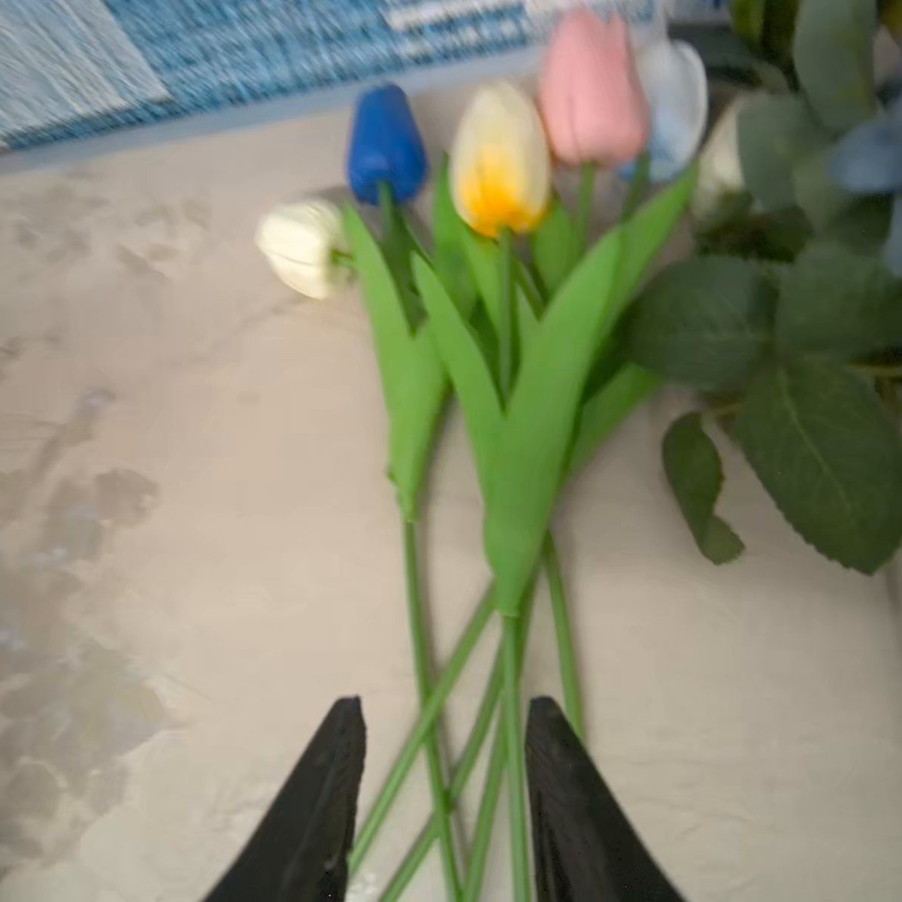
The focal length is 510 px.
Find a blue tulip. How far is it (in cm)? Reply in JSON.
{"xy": [385, 148], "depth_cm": 20.2}
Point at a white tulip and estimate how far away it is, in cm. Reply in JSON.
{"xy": [299, 230], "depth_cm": 20.3}
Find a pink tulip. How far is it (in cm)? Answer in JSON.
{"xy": [590, 92], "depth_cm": 15.8}
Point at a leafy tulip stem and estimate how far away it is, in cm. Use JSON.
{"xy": [410, 528], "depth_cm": 19.1}
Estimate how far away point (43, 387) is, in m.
0.257
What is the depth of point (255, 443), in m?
0.220
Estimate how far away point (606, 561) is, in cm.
17.7
